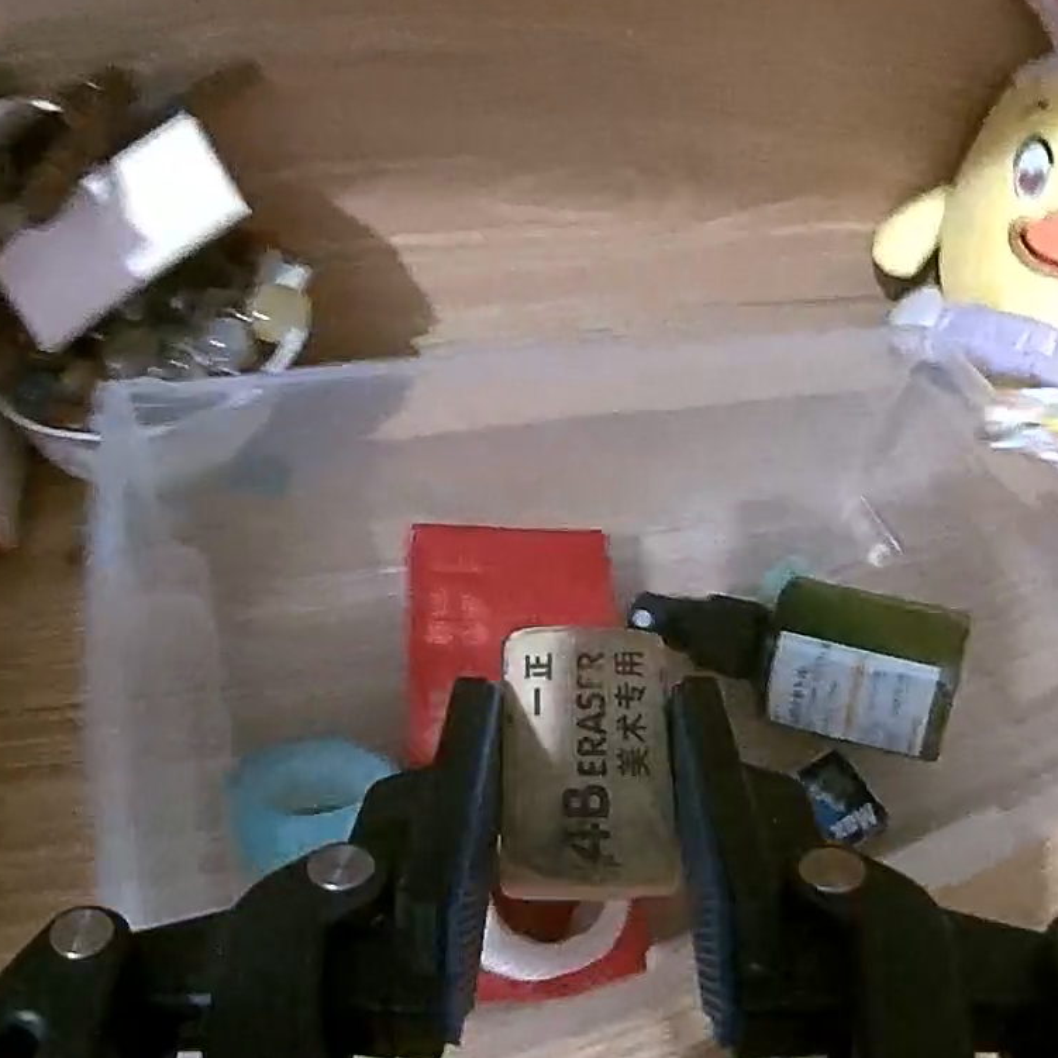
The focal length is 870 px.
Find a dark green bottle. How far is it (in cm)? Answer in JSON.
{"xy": [853, 667], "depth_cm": 20.6}
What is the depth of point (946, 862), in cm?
13.7
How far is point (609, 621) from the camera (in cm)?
22.7
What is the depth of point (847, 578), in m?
0.289
